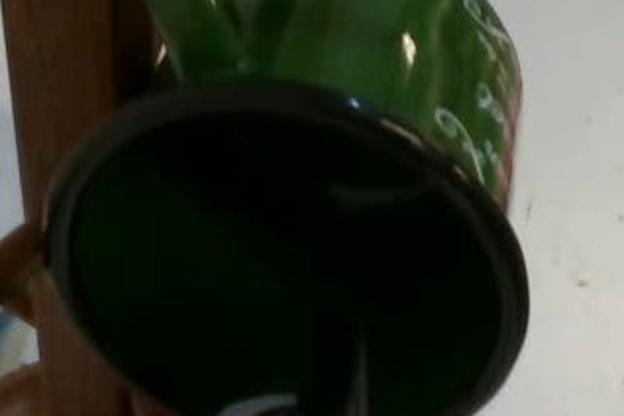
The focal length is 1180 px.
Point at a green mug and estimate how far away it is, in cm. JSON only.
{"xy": [299, 199], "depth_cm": 27.6}
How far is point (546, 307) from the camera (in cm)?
52.4
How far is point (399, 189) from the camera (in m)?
0.274
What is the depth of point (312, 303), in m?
0.266
